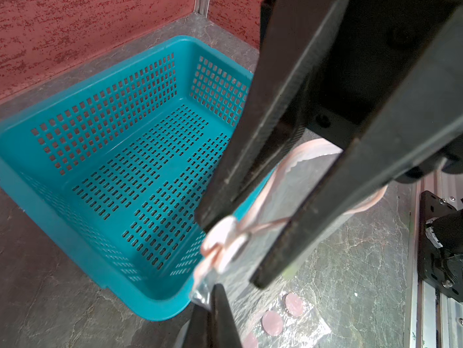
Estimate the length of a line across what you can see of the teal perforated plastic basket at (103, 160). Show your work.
True span ≈ 35.1 cm
Edge pixels: (59, 246), (239, 65)
Apparent span = √((239 − 59)² + (246 − 65)²) = 255 px
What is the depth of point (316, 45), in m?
0.069
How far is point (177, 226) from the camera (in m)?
0.325
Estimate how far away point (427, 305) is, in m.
0.347
